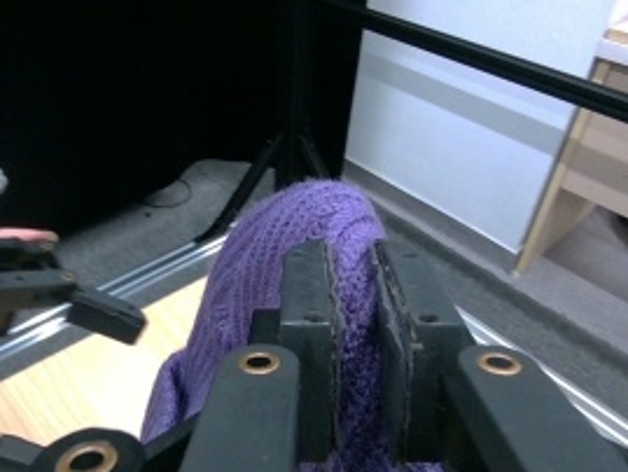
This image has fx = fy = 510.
[request] Is point (x=127, y=1) less than 0.84 m out from the lens?
1) No
2) Yes
[reply] 1
[request] is point (x=152, y=155) closer than 1 m to the camera
1) No
2) Yes
[reply] 1
[request] Along the viewing direction, how far away is point (x=360, y=103)?
1) 1.76 m
2) 0.88 m
3) 1.24 m
[reply] 1
[request] Compared with point (x=540, y=181), is point (x=386, y=253) closer to the camera?
1) No
2) Yes
[reply] 2
